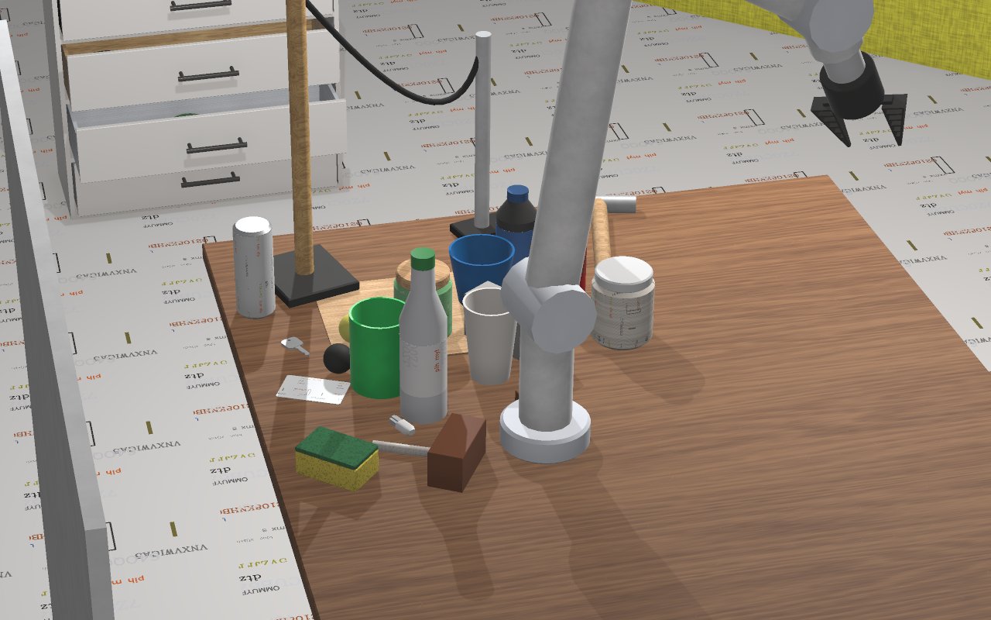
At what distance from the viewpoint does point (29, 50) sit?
5944 mm

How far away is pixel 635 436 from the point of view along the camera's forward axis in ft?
9.909

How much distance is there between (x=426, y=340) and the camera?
9.770ft

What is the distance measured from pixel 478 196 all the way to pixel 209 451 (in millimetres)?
1180

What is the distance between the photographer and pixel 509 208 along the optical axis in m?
3.319

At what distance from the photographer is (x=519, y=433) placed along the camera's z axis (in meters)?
2.960

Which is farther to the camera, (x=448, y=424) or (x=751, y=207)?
(x=751, y=207)

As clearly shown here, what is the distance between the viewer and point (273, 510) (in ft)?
13.949

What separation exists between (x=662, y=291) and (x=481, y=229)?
29.0 cm

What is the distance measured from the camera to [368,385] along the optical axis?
308.3 cm

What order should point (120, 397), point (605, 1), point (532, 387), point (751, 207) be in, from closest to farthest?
1. point (605, 1)
2. point (532, 387)
3. point (751, 207)
4. point (120, 397)

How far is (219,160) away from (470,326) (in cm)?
209.0

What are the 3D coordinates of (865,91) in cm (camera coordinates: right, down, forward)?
(44.5, -26.3, 288.3)

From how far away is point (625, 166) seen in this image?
17.823 feet

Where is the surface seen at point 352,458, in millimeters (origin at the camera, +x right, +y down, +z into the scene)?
(-173, 179, 2901)

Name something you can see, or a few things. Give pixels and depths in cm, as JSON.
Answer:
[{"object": "card", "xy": [313, 389], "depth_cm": 310.7}, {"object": "box", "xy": [456, 452], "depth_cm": 289.4}]

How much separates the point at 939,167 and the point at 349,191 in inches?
52.76

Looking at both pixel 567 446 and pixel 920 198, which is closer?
pixel 567 446
